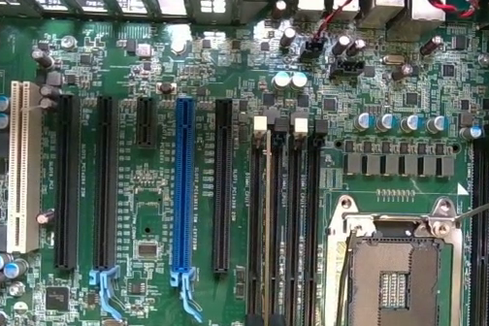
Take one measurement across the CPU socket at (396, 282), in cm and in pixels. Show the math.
Real size ≈ 7.8 cm
Opposite edges: (325, 281), (461, 283)
Apparent size = √((461 - 325)² + (283 - 281)²) = 136 px
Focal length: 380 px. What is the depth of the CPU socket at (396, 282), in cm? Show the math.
Distance = focal length × real size / apparent size = 380 × 7.8 / 136 = 21.8 cm
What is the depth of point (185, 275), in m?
0.197
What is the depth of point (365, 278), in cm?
21.1
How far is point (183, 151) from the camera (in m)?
0.201
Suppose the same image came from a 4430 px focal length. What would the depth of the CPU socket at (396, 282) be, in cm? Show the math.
Distance = focal length × real size / apparent size = 4430 × 7.8 / 136 = 254.1 cm
